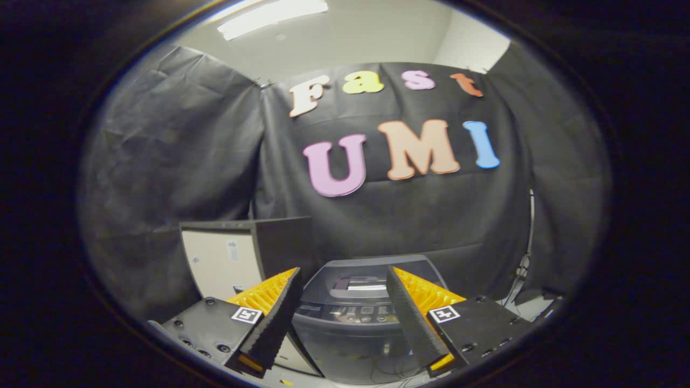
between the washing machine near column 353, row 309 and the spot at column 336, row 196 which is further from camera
spot at column 336, row 196
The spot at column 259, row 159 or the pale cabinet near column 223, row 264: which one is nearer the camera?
pale cabinet near column 223, row 264
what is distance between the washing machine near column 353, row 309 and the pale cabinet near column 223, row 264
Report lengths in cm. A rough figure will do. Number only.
32
